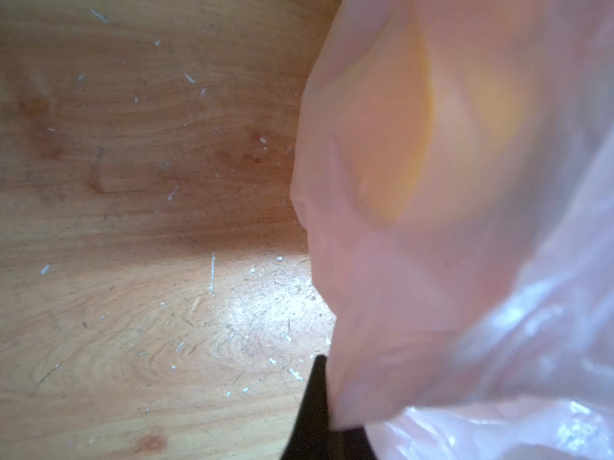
<question>Looking at this photo, what's the depth of point (217, 126)?</question>
<answer>134 mm.</answer>
<question>Along the viewing direction, how far away is point (84, 259)?</question>
<answer>137 mm.</answer>
<question>I need to know: is point (100, 140) over 60 mm from the camera? Write 1 for yes and 0 for no.</question>
<answer>1</answer>
<question>How far is point (99, 182) from me, looking through this camera?</question>
<answer>131 mm.</answer>
